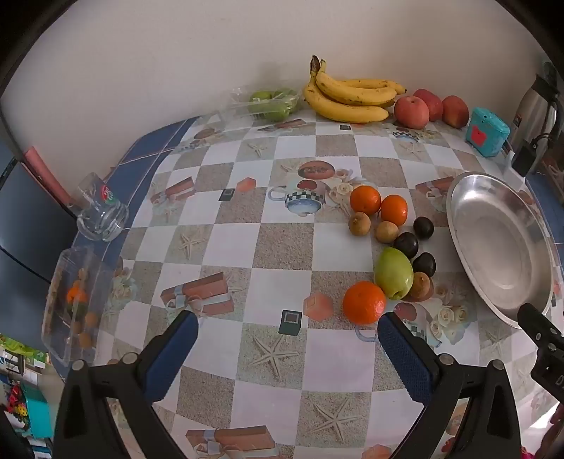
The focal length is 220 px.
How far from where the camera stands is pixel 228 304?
0.722 ft

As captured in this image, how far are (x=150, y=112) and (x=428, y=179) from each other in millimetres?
716

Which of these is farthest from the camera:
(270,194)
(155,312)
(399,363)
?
(270,194)

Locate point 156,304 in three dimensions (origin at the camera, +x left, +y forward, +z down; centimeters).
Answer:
(16.3, 23.3, 7.0)

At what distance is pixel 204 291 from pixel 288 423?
6.60 inches

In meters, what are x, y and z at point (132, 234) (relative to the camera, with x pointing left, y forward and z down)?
(0.261, 0.301, -0.024)

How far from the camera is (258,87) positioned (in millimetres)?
408

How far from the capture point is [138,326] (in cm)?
22.0

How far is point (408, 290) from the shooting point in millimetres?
172

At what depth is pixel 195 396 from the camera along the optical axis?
174 millimetres

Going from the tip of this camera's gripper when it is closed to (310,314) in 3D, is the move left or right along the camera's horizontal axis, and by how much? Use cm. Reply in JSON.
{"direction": "right", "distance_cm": 2.4}

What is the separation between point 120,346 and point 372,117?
0.548 m

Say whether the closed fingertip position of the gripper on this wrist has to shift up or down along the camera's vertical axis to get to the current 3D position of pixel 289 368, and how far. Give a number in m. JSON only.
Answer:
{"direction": "down", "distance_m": 0.076}

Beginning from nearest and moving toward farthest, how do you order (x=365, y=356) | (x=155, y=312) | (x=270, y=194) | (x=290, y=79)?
(x=365, y=356)
(x=155, y=312)
(x=270, y=194)
(x=290, y=79)

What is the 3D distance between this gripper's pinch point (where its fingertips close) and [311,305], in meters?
0.083

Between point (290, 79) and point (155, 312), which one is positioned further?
point (290, 79)

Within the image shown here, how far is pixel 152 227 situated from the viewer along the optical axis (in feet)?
0.977

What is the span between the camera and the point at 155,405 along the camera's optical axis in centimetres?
16.9

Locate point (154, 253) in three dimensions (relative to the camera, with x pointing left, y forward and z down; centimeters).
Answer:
(18.8, 27.1, 0.7)

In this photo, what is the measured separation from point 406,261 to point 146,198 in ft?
1.374

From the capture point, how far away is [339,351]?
18.0 centimetres

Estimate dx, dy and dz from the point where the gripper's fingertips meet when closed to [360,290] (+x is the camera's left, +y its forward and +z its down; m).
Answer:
(-0.064, 0.047, 0.001)

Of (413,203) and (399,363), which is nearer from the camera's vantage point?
(399,363)

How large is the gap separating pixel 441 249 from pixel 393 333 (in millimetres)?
188

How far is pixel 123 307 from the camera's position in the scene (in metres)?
0.237

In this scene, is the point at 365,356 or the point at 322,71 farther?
the point at 322,71

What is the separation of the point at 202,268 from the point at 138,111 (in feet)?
1.983
